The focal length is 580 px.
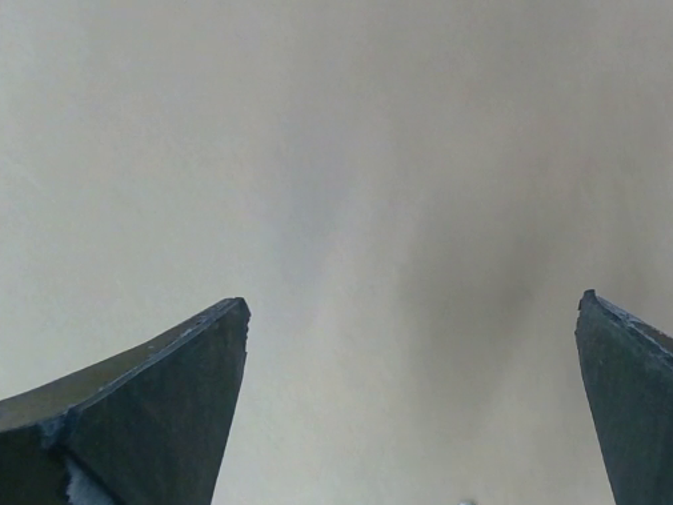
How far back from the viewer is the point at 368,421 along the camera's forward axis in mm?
243

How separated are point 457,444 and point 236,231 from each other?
0.13 meters

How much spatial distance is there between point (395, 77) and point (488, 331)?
4.25 inches

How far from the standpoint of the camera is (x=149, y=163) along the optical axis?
0.854 ft

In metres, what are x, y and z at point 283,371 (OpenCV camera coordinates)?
(-0.022, 0.050, 0.251)

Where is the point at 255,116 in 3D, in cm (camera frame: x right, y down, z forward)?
(-3.3, -5.7, 24.5)

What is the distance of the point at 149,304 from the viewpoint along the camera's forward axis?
0.27 m

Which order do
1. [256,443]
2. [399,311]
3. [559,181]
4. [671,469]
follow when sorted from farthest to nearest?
[256,443]
[399,311]
[559,181]
[671,469]

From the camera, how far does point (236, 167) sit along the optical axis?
24.9 centimetres

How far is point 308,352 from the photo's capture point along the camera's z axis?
0.25 m

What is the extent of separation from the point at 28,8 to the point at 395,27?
16.4 centimetres

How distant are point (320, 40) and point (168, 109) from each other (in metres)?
0.07

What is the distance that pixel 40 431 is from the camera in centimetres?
7.3

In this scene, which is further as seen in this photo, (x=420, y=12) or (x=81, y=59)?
(x=81, y=59)

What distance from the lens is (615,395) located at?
0.369 ft

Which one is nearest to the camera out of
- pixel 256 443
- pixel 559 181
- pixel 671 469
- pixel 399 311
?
pixel 671 469

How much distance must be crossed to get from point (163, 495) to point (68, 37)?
0.23 m

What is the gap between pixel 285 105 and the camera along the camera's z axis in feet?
0.79

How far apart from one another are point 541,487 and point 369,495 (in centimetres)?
7.2

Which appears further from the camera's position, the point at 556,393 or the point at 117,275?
the point at 117,275

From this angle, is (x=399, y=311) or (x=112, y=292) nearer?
(x=399, y=311)

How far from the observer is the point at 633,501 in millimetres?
104

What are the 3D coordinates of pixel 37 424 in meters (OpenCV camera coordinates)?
(-0.036, 0.021, 0.076)
